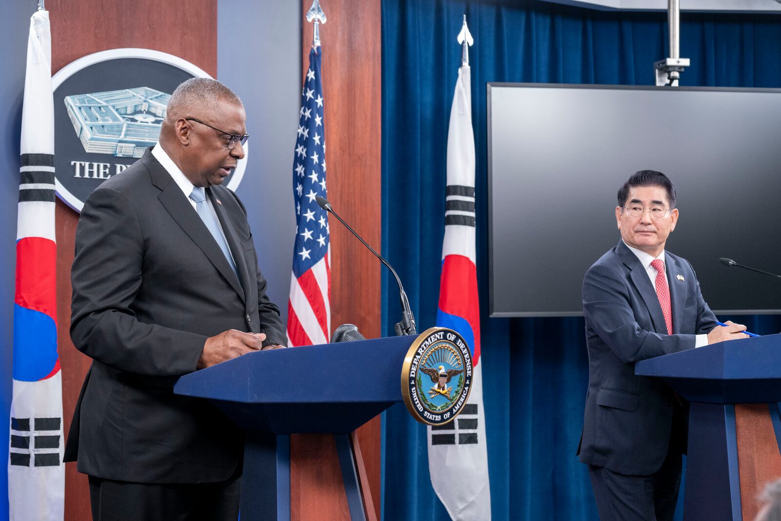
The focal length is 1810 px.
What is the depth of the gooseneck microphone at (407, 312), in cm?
486.2
